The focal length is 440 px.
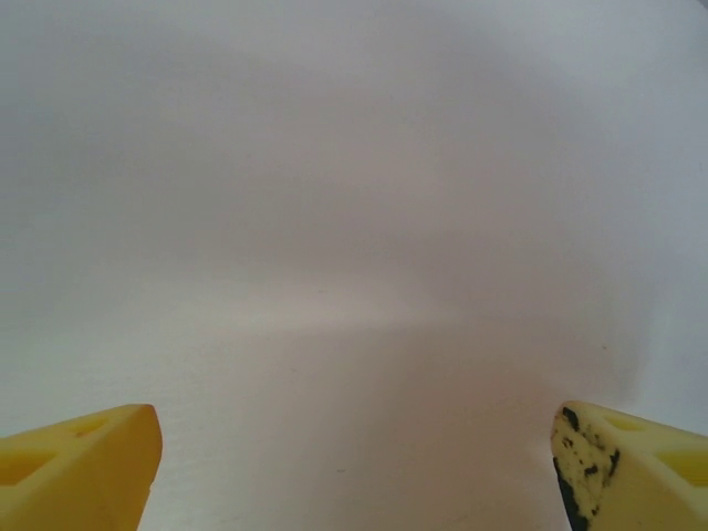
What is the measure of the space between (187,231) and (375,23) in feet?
0.509

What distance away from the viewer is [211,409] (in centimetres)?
16.4

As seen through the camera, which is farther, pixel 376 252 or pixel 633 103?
pixel 633 103

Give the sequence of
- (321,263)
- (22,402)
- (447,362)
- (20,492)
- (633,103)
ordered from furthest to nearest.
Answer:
(633,103)
(447,362)
(321,263)
(22,402)
(20,492)

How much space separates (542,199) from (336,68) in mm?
177

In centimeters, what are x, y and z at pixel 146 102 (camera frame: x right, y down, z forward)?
(-7.7, -6.1, 16.2)

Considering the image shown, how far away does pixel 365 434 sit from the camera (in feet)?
0.660

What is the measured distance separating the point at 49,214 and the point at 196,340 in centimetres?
6.5

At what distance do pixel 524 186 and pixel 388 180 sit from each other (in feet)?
0.399

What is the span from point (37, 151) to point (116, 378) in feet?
0.262

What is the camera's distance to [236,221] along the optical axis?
177mm

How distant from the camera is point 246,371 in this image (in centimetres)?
17.3

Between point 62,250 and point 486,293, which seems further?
point 486,293

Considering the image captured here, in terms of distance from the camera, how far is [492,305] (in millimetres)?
263

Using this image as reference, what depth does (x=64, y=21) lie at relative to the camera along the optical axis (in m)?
0.150

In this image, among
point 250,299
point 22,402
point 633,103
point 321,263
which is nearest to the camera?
point 22,402

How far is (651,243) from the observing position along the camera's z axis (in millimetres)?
401

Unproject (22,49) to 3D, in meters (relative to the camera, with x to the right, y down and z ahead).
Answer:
(-0.108, -0.071, 0.142)

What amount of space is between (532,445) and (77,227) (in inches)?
10.72

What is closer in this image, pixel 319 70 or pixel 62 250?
pixel 62 250

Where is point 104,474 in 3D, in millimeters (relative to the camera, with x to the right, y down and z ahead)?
(-43, 37, 75)

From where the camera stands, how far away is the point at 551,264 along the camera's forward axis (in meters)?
0.304

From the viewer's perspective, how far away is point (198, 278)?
0.166m
